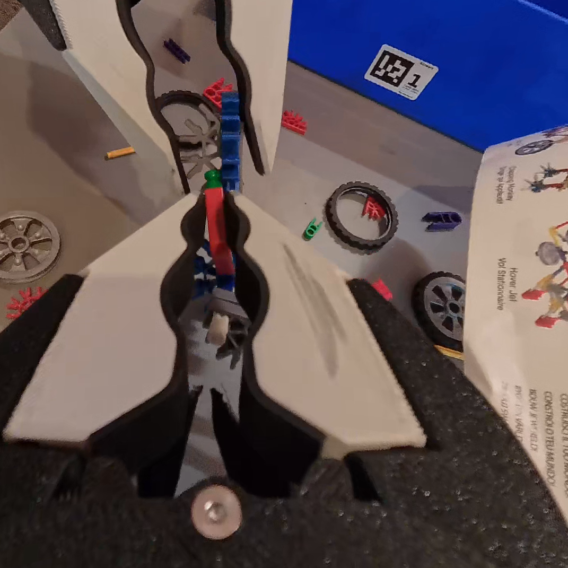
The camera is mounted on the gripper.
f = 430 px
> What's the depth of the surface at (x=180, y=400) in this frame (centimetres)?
~7.2 cm
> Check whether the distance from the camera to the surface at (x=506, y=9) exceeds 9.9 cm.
yes
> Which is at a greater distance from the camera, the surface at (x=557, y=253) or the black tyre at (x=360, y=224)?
the black tyre at (x=360, y=224)
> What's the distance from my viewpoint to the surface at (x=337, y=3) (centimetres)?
~26.5 cm
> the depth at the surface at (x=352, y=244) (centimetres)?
~26.3 cm
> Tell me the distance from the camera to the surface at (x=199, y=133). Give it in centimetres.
~25.7 cm
